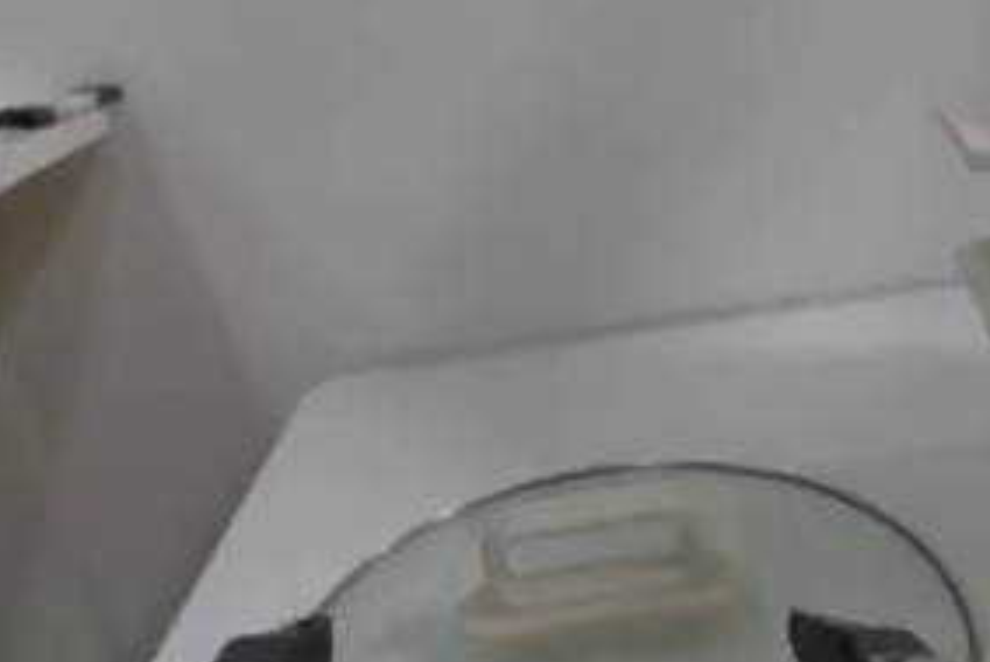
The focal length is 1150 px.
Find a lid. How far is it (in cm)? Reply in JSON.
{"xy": [568, 614], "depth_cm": 45.1}
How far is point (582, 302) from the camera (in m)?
0.77
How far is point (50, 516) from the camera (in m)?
0.89
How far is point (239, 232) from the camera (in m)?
0.78
